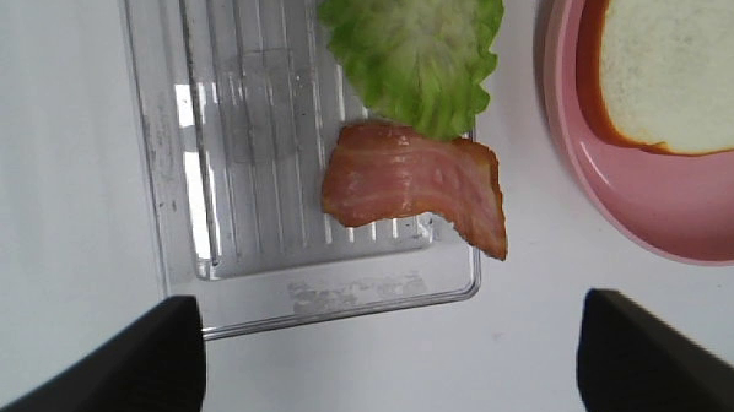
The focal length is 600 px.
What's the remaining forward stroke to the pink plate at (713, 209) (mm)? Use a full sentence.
To be level with the pink plate at (713, 209), the gripper must still advance 205mm.
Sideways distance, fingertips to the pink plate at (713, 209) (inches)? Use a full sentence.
Centering the tool tip on the pink plate at (713, 209) calls for a sideways translation of 7.2in right.
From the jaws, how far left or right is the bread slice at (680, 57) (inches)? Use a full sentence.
With respect to the gripper tips, the lateral displacement of the bread slice at (680, 57) is 5.7in right.
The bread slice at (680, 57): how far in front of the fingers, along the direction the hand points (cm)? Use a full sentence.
Ignoring sideways offset, the bread slice at (680, 57) is ahead of the fingertips along the approach axis by 19.5cm.
